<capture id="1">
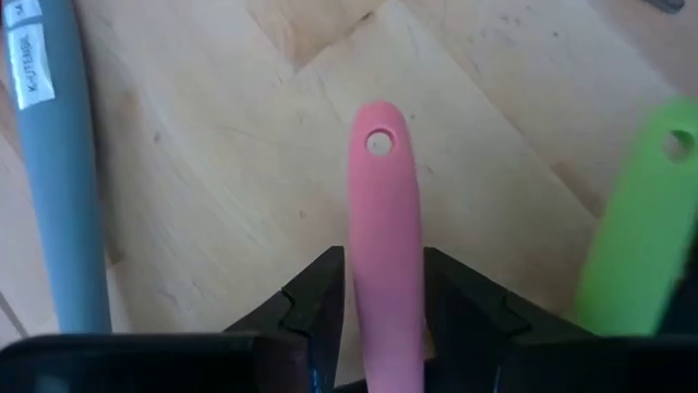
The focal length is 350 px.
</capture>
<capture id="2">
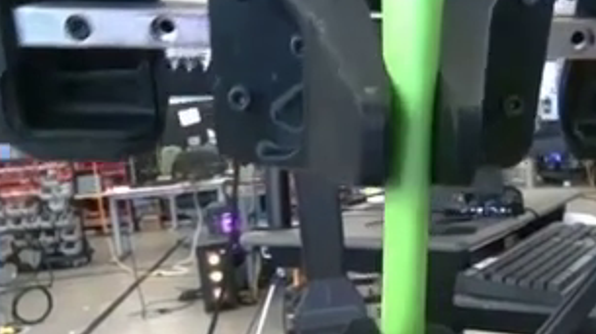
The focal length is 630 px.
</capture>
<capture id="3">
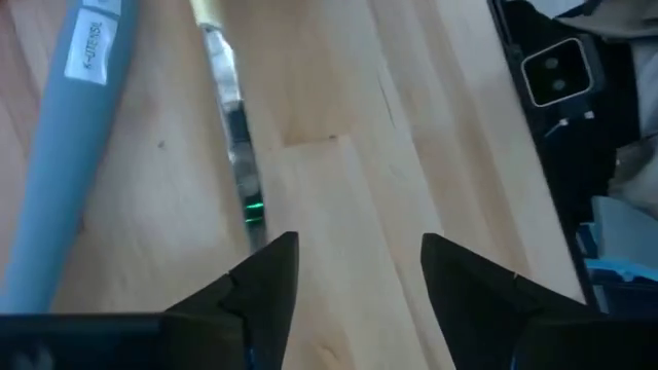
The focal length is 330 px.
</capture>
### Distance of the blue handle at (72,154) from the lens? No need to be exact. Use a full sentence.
From where the picture was taken, the blue handle at (72,154) is about 0.11m away.

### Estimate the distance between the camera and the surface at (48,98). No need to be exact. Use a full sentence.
The distance between the lens and the surface at (48,98) is 0.11m.

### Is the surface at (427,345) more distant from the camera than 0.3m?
no

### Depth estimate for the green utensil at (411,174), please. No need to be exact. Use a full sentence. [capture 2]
The green utensil at (411,174) sits 0.09m from the camera.

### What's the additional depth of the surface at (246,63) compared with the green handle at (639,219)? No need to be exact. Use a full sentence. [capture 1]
Relative to the green handle at (639,219), the surface at (246,63) is further back by 0.05m.

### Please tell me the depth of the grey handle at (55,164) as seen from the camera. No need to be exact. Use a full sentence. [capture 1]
The photo places the grey handle at (55,164) at a depth of 0.11m.

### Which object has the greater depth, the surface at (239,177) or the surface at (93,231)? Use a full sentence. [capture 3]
Of the surface at (239,177) and the surface at (93,231), the more remote from the camera is the surface at (239,177).

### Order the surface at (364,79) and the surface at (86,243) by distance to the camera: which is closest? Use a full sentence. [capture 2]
Looking at the surface at (364,79) and the surface at (86,243), the camera sits closer to the surface at (364,79).

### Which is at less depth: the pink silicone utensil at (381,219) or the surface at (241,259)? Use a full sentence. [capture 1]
The nearer to the camera, of the pink silicone utensil at (381,219) and the surface at (241,259), is the pink silicone utensil at (381,219).

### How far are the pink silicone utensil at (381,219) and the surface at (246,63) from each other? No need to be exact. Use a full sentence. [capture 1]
Measured in 3D, the distance from the pink silicone utensil at (381,219) to the surface at (246,63) is 0.08m.

